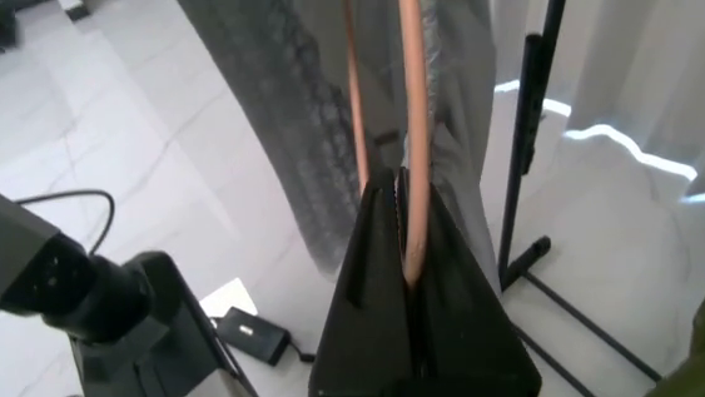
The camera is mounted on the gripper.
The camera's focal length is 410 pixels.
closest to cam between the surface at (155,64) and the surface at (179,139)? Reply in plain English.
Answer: Measured from the camera, the closer of the surface at (155,64) and the surface at (179,139) is the surface at (179,139).
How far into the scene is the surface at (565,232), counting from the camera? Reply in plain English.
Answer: The surface at (565,232) has a depth from the camera of 117 centimetres.
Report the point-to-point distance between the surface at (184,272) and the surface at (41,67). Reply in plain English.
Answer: The distance separating the surface at (184,272) and the surface at (41,67) is roughly 215 centimetres.
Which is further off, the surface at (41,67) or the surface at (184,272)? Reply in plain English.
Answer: Between the surface at (41,67) and the surface at (184,272), the object deeper in the scene is the surface at (41,67).
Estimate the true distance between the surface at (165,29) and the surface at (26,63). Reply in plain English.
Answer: The surface at (165,29) and the surface at (26,63) sit about 100 centimetres from each other.
